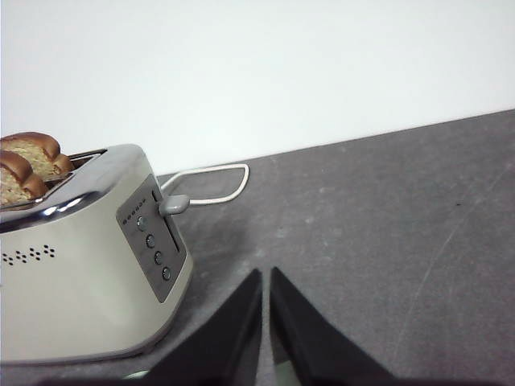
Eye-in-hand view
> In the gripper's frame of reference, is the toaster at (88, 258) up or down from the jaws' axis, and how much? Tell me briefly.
Move 0.092 m down.
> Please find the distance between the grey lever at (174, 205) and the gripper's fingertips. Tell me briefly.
Something like 0.270 m.
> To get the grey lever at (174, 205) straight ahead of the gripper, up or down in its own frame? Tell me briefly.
It's down in the gripper's frame.
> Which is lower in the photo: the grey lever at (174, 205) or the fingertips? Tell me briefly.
The fingertips are lower in the photo.
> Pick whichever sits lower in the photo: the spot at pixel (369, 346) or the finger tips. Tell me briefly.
The spot at pixel (369, 346) is lower in the photo.
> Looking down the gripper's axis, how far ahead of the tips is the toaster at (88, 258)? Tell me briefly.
The toaster at (88, 258): 0.163 m.
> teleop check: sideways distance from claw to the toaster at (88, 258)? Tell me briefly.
About 0.149 m left.
